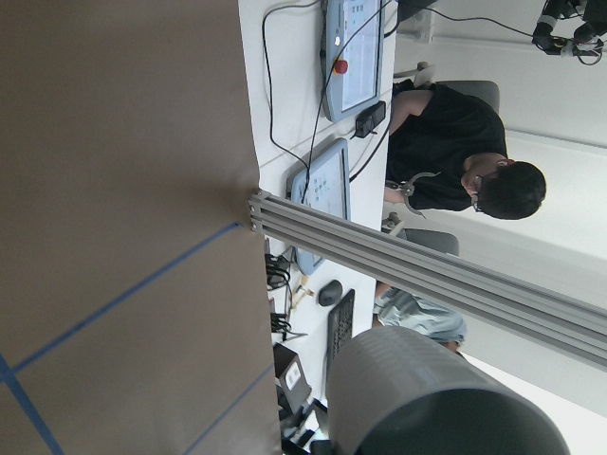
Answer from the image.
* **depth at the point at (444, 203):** 69.7 inches
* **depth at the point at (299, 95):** 34.8 inches
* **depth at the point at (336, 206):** 43.4 inches
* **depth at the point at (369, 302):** 65.1 inches
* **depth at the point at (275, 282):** 35.6 inches
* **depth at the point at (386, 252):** 22.3 inches
